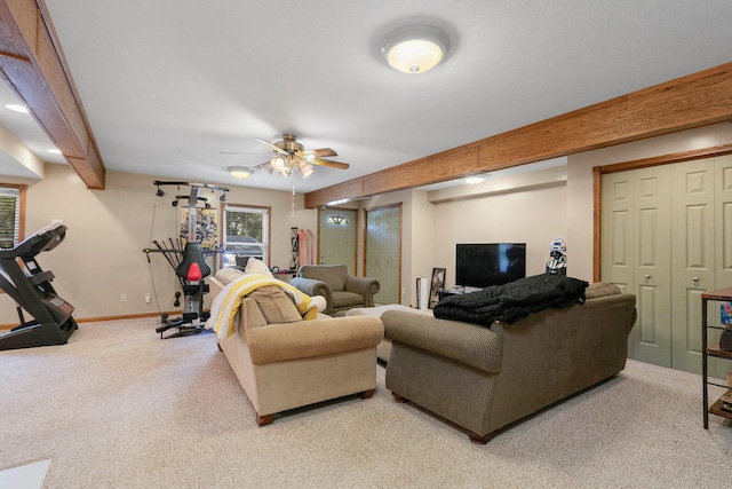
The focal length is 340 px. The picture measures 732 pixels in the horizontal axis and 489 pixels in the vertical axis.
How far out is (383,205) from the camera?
705cm

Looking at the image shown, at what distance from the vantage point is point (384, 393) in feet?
9.01

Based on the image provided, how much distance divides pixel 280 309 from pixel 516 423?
1757 mm

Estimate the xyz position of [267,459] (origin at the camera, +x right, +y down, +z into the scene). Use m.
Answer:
(-0.54, 1.18, 1.87)

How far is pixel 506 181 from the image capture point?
17.2 feet

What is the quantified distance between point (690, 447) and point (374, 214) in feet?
19.6

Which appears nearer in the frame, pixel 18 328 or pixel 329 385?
pixel 329 385

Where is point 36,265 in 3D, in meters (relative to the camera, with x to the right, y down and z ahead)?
(-4.12, 0.26, 4.25)

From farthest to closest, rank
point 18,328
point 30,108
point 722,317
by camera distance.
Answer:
point 18,328
point 722,317
point 30,108

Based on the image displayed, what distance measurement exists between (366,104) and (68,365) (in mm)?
3796

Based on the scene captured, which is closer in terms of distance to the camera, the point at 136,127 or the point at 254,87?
the point at 254,87

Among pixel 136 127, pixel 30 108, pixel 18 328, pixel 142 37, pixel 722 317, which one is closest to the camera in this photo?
pixel 142 37

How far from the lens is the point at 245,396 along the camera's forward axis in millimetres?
2678

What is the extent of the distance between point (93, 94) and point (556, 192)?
5339 millimetres

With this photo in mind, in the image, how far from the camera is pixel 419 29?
1823 millimetres

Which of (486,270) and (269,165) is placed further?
(486,270)

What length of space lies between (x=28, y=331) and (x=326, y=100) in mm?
4320

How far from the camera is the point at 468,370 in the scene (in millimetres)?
2053

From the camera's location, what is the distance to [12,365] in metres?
3.32

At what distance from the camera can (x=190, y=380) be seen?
118 inches

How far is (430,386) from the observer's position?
2283 millimetres

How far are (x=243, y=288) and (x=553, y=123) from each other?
2911 mm

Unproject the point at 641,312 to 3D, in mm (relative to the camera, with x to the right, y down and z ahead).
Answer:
(2887, 708, 3566)
